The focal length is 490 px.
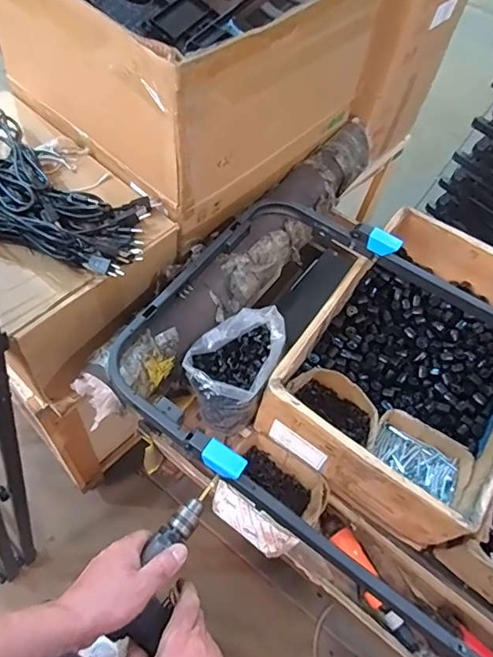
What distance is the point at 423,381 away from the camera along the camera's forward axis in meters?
0.962

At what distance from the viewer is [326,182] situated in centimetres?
104.2

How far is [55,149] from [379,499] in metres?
0.832

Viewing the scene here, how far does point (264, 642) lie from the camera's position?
1370 mm

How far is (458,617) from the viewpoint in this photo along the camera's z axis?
2.752ft

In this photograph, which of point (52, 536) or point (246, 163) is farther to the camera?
point (52, 536)

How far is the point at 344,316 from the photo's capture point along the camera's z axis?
3.294ft

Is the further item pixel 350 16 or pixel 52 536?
pixel 52 536

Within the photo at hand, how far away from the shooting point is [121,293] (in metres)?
0.830

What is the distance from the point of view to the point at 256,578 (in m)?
1.421

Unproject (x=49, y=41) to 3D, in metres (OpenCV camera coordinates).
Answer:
(-0.350, -0.510, 0.817)

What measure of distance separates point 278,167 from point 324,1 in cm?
30.4

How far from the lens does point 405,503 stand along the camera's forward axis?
2.435 ft

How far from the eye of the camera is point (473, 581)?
788mm

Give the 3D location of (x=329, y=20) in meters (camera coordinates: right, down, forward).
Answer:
(0.139, -0.514, 0.792)

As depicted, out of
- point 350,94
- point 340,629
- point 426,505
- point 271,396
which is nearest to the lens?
point 426,505

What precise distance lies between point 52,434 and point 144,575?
55.6cm

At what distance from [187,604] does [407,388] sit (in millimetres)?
580

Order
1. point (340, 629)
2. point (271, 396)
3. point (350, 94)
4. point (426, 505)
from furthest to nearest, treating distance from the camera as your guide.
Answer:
point (340, 629)
point (350, 94)
point (271, 396)
point (426, 505)

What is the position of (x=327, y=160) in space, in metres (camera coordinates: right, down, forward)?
(0.175, -0.368, 1.056)

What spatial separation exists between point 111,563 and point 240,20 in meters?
0.843

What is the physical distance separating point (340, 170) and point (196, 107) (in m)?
0.470

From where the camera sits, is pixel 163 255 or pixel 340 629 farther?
pixel 340 629
